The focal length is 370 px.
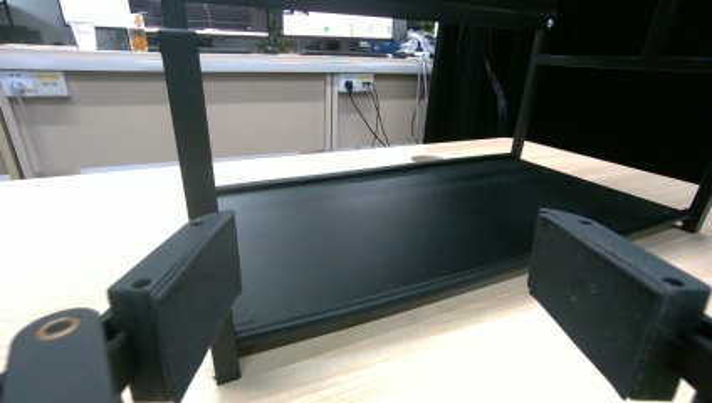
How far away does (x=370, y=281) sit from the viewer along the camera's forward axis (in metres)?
0.18

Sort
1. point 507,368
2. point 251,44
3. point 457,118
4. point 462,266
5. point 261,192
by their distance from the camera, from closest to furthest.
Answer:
point 507,368 → point 462,266 → point 261,192 → point 457,118 → point 251,44

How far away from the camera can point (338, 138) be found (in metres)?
1.57

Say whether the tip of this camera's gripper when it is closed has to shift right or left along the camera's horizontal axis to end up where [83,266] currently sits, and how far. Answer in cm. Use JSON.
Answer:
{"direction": "left", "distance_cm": 16.3}

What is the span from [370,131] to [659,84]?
3.263ft

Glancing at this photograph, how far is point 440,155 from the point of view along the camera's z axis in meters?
0.47

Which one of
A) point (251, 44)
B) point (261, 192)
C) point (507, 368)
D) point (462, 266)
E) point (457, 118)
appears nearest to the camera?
point (507, 368)

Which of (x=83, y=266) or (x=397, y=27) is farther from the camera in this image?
(x=397, y=27)

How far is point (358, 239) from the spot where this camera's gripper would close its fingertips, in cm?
10.9

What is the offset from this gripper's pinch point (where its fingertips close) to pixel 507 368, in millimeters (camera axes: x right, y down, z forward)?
(48, 56, 24)

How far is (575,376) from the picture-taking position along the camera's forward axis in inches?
5.32

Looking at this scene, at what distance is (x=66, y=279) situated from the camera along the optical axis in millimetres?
191

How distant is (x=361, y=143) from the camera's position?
161.7 centimetres

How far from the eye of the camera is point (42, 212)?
0.874 feet

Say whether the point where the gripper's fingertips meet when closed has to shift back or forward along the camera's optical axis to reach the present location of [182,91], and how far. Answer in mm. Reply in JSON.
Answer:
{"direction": "back", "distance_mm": 23}

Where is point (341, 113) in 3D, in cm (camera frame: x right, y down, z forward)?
(-5.8, -37.4, 152.7)

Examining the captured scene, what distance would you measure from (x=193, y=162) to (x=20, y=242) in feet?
0.68

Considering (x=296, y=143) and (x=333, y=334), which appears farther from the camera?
(x=296, y=143)

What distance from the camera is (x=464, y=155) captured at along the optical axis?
18.61 inches

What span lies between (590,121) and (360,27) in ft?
3.73

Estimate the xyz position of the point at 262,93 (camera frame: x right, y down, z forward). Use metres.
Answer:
(-0.348, -0.412, 1.368)

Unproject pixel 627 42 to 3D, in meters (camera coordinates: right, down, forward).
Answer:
(0.706, -0.416, 0.939)

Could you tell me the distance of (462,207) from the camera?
0.27 metres

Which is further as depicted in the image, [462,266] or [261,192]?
[261,192]

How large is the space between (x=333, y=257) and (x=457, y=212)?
110mm

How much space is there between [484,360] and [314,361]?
0.07 metres

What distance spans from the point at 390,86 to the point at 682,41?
37.42 inches
